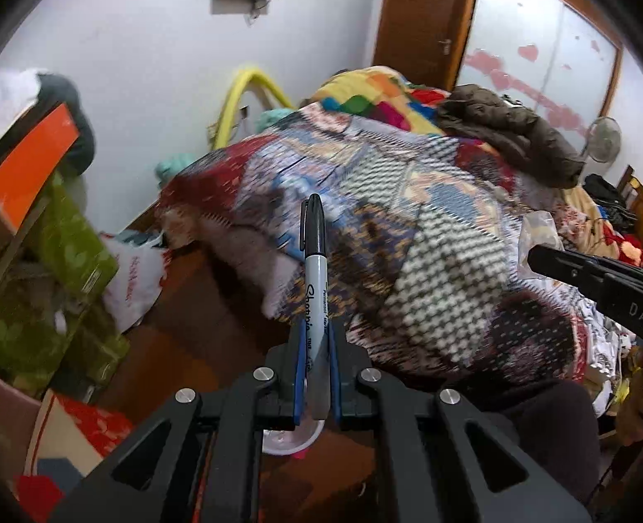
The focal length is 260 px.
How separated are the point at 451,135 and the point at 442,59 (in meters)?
2.25

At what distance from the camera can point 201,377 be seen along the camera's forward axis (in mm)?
633

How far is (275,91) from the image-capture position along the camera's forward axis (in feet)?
4.08

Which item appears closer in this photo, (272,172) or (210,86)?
(272,172)

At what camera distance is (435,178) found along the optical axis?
522mm

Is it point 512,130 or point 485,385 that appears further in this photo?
point 512,130

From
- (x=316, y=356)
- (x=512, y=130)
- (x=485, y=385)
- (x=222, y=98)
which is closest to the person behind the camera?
(x=316, y=356)

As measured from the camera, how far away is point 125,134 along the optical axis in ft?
2.16

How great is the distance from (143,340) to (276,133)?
749 millimetres

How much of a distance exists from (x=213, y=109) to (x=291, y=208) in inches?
40.27

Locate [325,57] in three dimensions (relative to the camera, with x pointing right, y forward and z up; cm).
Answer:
(3.8, 159.0, 166.5)

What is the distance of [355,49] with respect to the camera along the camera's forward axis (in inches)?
76.30

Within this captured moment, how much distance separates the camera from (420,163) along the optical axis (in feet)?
1.84

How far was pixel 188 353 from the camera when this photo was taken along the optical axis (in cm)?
67.0

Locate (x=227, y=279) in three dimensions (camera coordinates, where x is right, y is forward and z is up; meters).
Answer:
(-0.283, 0.735, -0.055)

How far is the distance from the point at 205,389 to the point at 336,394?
716 mm

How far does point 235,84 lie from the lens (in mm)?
999

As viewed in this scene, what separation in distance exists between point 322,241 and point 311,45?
196.8cm

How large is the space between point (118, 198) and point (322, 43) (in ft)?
5.85

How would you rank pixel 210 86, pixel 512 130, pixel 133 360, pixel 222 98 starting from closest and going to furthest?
pixel 512 130, pixel 133 360, pixel 210 86, pixel 222 98

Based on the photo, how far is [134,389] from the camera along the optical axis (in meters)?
0.56

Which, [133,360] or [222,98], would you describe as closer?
[133,360]

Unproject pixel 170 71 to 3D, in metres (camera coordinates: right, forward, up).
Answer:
(-0.603, 0.671, 0.763)
